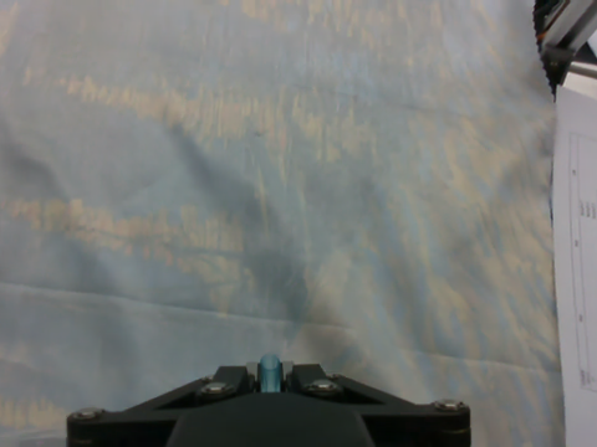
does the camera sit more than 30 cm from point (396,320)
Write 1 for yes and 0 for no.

1

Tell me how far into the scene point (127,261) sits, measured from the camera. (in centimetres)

38.3 cm

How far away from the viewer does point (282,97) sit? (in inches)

18.2 in

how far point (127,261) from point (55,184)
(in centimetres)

7.9 cm

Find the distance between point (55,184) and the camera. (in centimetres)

39.7 cm

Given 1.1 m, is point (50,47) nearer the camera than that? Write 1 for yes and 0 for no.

1

